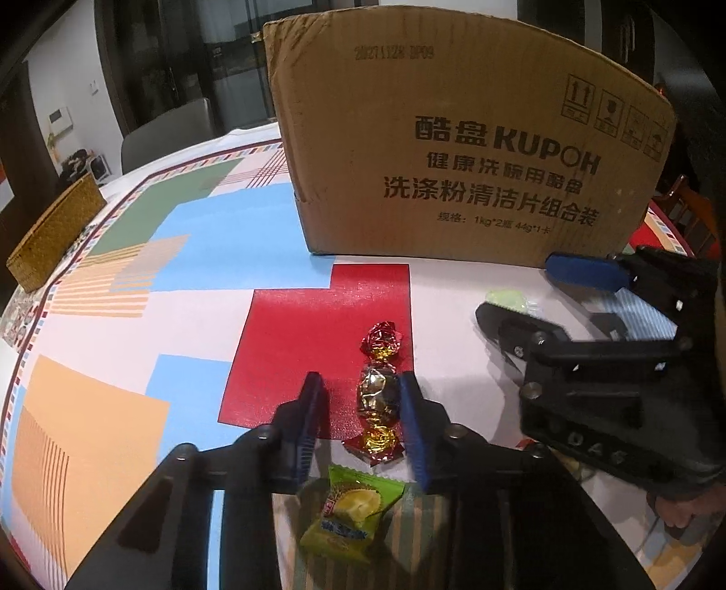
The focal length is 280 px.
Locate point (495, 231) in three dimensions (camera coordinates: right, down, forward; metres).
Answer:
(0.081, -0.046, 0.148)

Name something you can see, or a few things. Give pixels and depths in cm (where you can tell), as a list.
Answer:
- cardboard box [454, 136]: 10.8 cm
- foil-wrapped candy [379, 400]: 11.3 cm
- green-wrapped candy [352, 518]: 8.2 cm
- counter [114, 318]

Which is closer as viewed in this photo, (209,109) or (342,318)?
(342,318)

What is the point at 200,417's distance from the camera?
0.122 metres

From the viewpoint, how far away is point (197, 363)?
0.143 m

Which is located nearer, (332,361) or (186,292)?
(332,361)

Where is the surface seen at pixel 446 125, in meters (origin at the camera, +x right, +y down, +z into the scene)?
(0.040, -0.084, 0.103)

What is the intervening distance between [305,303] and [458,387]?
9.7cm

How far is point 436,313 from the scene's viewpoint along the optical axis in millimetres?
152

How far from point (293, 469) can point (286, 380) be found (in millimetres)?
70

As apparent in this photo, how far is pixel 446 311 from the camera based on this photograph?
0.153 metres

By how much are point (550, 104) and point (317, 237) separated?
15.6 cm

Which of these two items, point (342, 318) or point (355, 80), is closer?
point (355, 80)

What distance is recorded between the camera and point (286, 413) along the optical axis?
3.64 inches

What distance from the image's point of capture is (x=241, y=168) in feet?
1.069

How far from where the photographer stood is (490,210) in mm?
138

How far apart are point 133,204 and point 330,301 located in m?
0.443

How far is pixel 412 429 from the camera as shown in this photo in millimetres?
89
